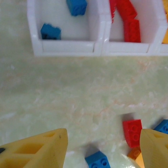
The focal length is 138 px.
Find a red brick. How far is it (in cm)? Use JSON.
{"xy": [132, 132], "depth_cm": 26.2}
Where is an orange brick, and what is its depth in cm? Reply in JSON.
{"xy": [133, 153], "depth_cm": 26.4}
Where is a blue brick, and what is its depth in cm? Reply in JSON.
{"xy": [98, 161], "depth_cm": 21.9}
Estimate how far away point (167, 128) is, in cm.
28.6
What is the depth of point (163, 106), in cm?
32.1
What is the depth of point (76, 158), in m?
0.24
